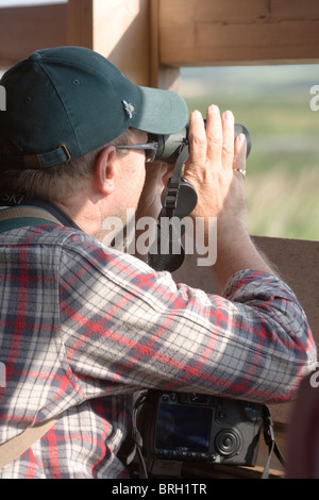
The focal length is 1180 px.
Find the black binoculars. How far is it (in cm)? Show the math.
Position in the image: (182, 138)
Endpoints: (157, 147), (249, 133)
Size in the image = √((249 − 157)² + (147 − 133)²) = 93 px
Actual size ≈ 12.3 cm
Distance = focal length × actual size / size in the image = 1180 × 12.3 / 93 = 156.1 cm
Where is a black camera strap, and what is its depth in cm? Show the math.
Position in the image: (270, 443)
Endpoints: (266, 406), (268, 477)
Size in the image = √((268 − 266)² + (477 − 406)²) = 71 px
Actual size ≈ 8.4 cm
Distance = focal length × actual size / size in the image = 1180 × 8.4 / 71 = 139.6 cm
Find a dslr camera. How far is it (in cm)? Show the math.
Position in the image: (199, 429)
Endpoints: (137, 422), (258, 433)
Size in the image = √((258 − 137)² + (433 − 422)²) = 121 px
Actual size ≈ 14.7 cm
Distance = focal length × actual size / size in the image = 1180 × 14.7 / 121 = 143.4 cm
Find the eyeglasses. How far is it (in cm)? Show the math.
Position in the image: (146, 148)
Endpoints: (116, 146), (156, 152)
Size in the image = √((156 − 116)² + (152 − 146)²) = 40 px
Actual size ≈ 5.4 cm
Distance = focal length × actual size / size in the image = 1180 × 5.4 / 40 = 159.3 cm
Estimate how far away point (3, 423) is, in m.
1.330
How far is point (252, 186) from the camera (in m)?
2.012
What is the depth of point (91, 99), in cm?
145.3
